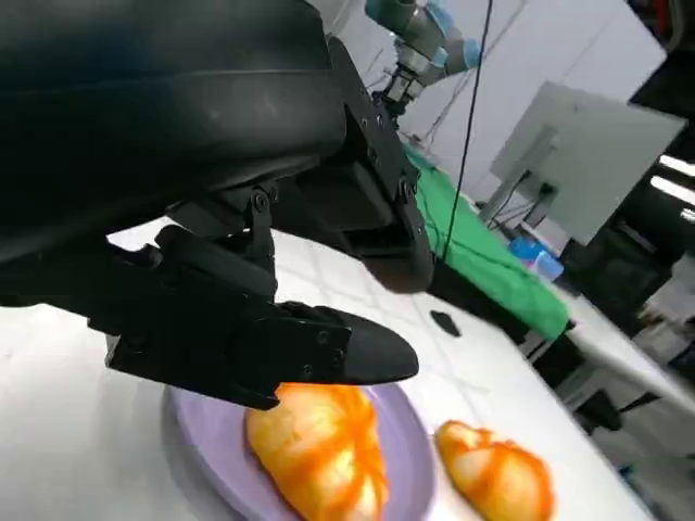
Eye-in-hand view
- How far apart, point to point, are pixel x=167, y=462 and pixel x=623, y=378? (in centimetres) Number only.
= 104.8
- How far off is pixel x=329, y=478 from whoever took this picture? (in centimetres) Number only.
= 23.1
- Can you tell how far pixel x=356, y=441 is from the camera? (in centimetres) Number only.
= 26.6
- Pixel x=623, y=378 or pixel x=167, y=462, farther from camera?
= pixel x=623, y=378
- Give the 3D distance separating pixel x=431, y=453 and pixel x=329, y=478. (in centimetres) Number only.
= 11.3
